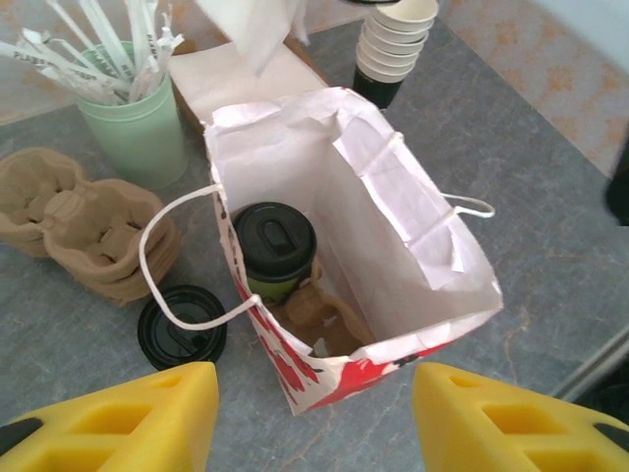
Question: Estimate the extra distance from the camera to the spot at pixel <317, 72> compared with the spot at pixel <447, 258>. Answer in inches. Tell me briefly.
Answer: The spot at pixel <317, 72> is farther by 13.5 inches.

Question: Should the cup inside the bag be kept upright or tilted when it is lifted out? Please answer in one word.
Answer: Upright

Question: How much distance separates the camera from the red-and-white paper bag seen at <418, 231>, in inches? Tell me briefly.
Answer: The camera is 11.3 inches from the red-and-white paper bag seen at <418, 231>.

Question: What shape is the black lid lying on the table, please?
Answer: The black lid is round.

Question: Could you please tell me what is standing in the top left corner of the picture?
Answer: It is a pale green container holding paper-wrapped straws.

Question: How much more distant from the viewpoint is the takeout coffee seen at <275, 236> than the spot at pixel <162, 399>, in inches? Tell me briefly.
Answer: It's 12.0 inches farther away.

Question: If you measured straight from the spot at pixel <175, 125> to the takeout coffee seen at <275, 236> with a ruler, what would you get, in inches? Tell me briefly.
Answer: My estimate is 9.0 inches.

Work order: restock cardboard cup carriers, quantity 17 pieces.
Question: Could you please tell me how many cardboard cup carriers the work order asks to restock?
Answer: The work order asks for 17 pieces.

